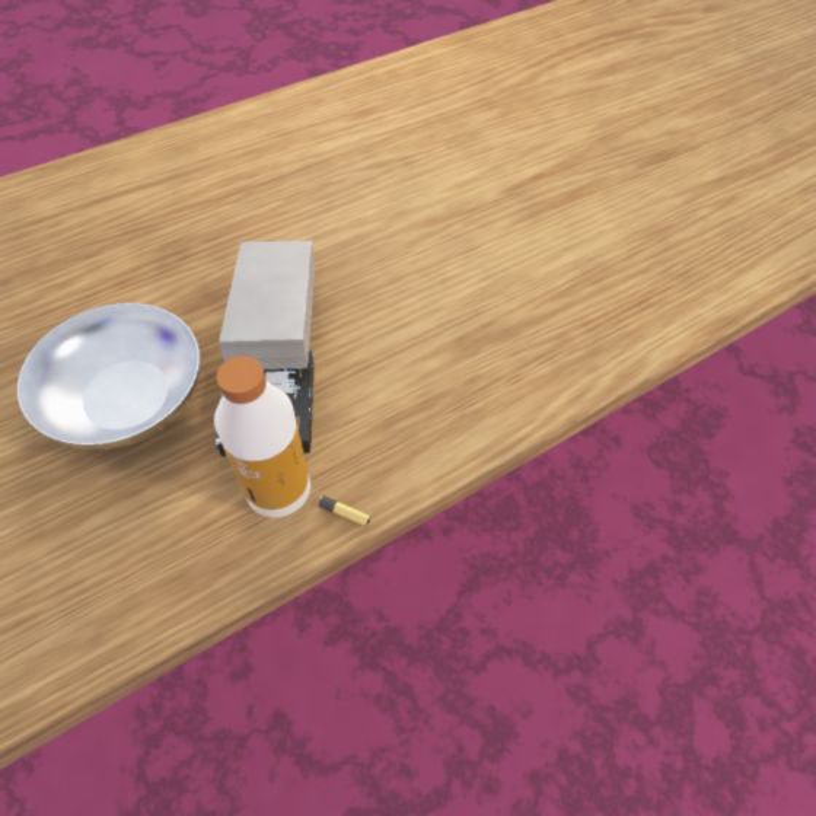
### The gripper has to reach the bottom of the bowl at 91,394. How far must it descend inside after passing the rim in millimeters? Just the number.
39

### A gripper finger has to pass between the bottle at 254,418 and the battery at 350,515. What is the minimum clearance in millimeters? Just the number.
14

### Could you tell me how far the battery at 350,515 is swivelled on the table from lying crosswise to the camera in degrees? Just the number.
24

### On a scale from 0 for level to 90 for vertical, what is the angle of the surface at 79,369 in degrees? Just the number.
29

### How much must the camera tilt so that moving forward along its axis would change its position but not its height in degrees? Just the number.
57

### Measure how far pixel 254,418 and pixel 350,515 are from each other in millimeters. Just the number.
140

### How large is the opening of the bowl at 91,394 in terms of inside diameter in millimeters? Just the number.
152

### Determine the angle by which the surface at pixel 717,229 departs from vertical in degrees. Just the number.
90

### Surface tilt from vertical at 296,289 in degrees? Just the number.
80

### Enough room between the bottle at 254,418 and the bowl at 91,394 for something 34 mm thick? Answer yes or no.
Yes.

